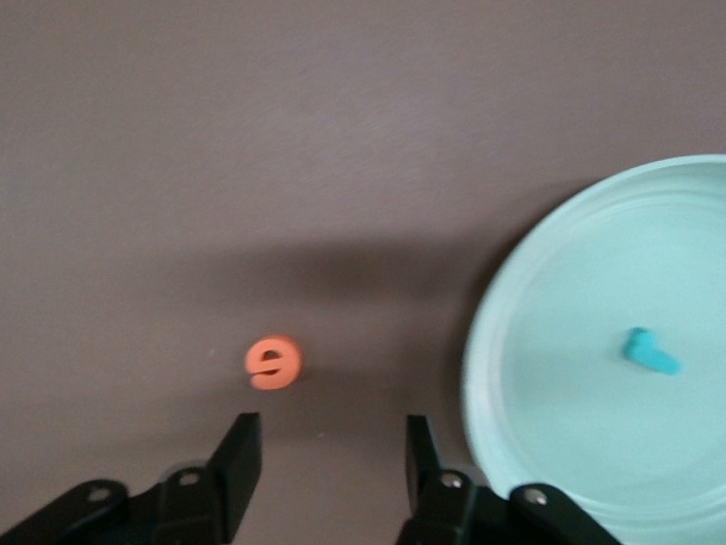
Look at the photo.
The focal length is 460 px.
In three-dimensional space, how far apart are the green plate located at (566, 378) and the spot at pixel (10, 135)?
Approximately 11.5 in
Looking at this photo, what's the depth of the green plate located at (566, 378)?
Approximately 9.0 in
What distance is the spot at pixel (320, 25) from the camera at?
Approximately 8.2 in
